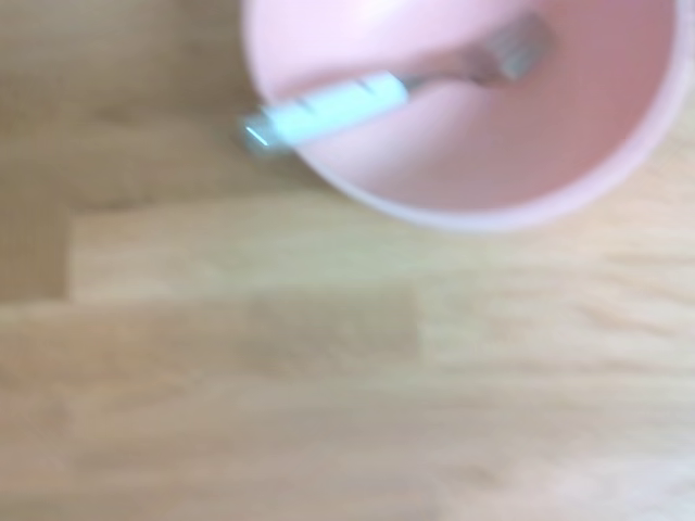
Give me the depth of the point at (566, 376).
33.5 cm
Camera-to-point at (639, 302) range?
33.8 cm
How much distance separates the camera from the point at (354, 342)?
34.8 cm
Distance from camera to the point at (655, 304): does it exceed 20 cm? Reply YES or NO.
YES
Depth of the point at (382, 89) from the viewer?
34.4 cm
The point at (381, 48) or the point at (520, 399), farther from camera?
The point at (381, 48)
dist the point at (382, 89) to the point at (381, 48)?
5.7 cm
